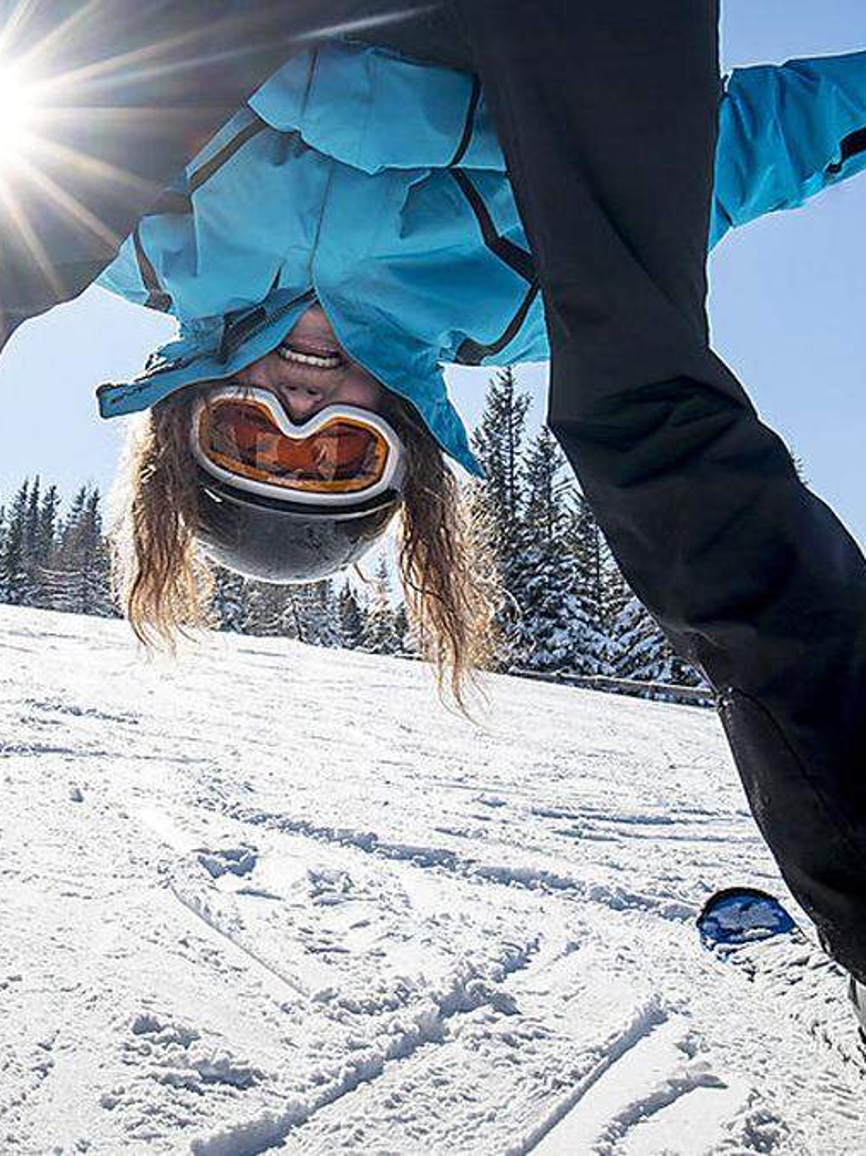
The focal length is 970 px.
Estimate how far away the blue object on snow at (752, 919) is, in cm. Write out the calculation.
Edges: (696, 931), (786, 907)
True size ≈ 17.7 cm
Size in the image = √((786 - 696)² + (931 - 907)²) = 93 px
Depth = focal length × true size / size in the image = 970 × 17.7 / 93 = 184.6 cm
